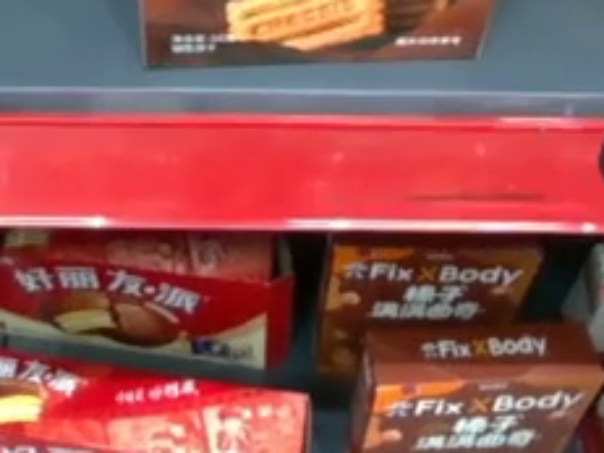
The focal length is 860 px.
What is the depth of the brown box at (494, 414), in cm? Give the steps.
Real size ~ 14.0 cm
Edges: (354, 418), (584, 412)
Apparent size = sqrt((584 - 354)**2 + (418 - 412)**2) = 230 px
Depth = focal length * real size / apparent size = 860 * 14.0 / 230 = 52.3 cm
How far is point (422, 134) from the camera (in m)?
0.288
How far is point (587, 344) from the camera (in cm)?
51.0
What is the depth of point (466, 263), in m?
0.569
